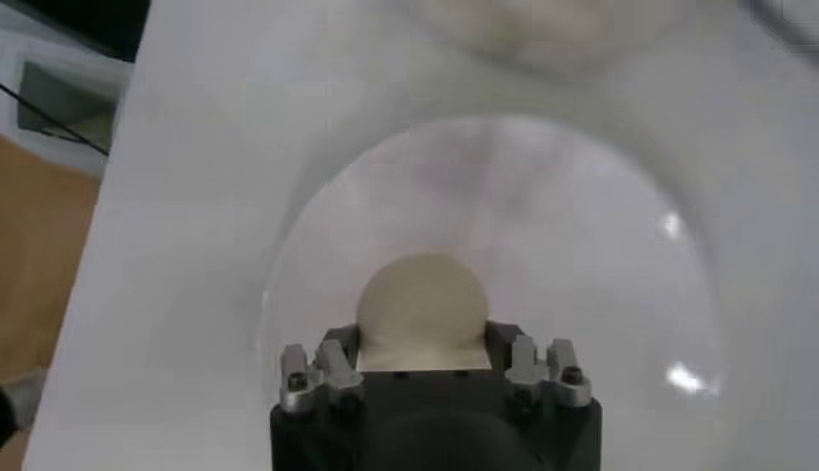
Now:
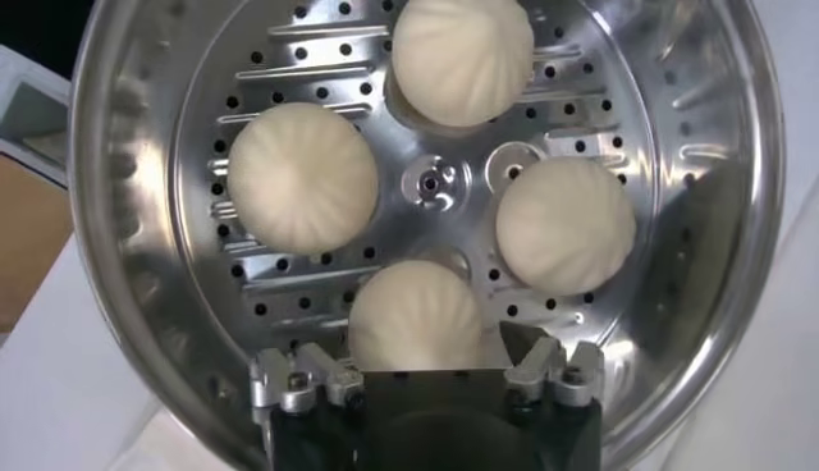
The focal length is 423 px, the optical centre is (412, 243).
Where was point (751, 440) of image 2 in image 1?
out of view
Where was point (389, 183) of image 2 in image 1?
out of view
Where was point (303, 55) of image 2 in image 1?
out of view
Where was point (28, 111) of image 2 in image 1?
[40, 95]
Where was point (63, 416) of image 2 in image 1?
[198, 234]
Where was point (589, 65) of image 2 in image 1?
out of view
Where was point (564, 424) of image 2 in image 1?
on the gripper
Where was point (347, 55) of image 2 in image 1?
out of view
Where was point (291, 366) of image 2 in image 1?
on the gripper
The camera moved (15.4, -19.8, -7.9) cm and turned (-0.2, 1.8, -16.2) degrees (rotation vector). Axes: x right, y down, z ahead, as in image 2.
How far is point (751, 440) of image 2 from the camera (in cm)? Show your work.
Same point in image 1: out of view, so can't triangulate
Depth by eye ≈ 41.8 cm
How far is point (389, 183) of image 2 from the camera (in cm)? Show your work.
Same point in image 1: out of view, so can't triangulate
Depth by eye ≈ 24.4 cm
